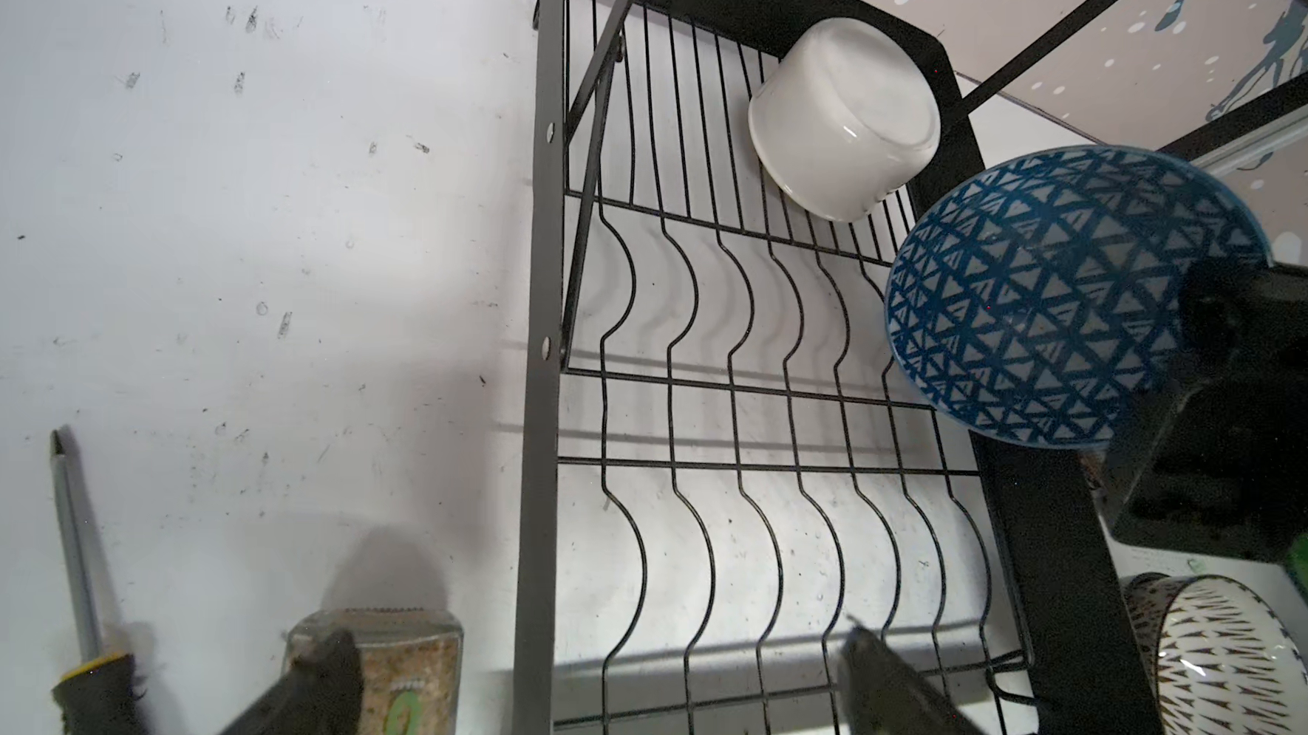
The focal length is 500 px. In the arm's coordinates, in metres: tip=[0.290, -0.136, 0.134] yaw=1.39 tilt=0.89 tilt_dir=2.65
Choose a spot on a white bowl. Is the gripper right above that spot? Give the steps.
White bowl: pixel (842, 117)
Going straight down, the gripper lands at: (484, 611)
Error right in the image ≈ 0.162 m
Error up in the image ≈ 0.225 m
Image right, in the arm's axes = (cos(yaw), sin(yaw)) = (cos(1.39), sin(1.39)) = (0.180, 0.984)
Image up, in the arm's axes = (-sin(yaw), cos(yaw)) = (-0.984, 0.180)
Move = error right × image right + error up × image up = 0.162 × (0.180, 0.984) + 0.225 × (-0.984, 0.180) = (-0.192, 0.200) m
New position = tip + move = (0.290, -0.136) + (-0.192, 0.200) = (0.098, 0.064) m
Length of the move = √((-0.192)² + 0.200²) = 0.277 m
Lined up (within 0.02 m)? 0.277 ≥ 0.02, so no
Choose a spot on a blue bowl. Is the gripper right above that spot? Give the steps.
Blue bowl: pixel (1057, 294)
Going straight down, the gripper lands at: (484, 611)
Error right in the image ≈ 0.218 m
Error up in the image ≈ 0.115 m
Image right, in the arm's axes = (cos(yaw), sin(yaw)) = (cos(1.39), sin(1.39)) = (0.180, 0.984)
Image up, in the arm's axes = (-sin(yaw), cos(yaw)) = (-0.984, 0.180)
Move = error right × image right + error up × image up = 0.218 × (0.180, 0.984) + 0.115 × (-0.984, 0.180) = (-0.074, 0.235) m
New position = tip + move = (0.290, -0.136) + (-0.074, 0.235) = (0.216, 0.099) m
Length of the move = √((-0.074)² + 0.235²) = 0.246 m
Lined up (within 0.02 m)? 0.246 ≥ 0.02, so no
